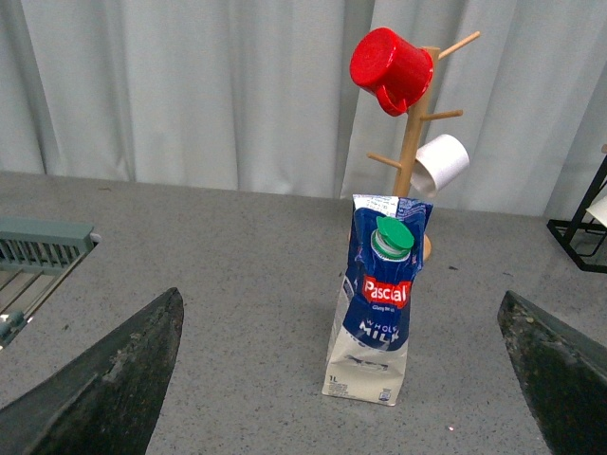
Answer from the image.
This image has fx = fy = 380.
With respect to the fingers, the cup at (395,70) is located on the right.
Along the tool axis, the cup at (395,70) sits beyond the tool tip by 13.9 inches.
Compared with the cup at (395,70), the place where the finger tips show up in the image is lower.
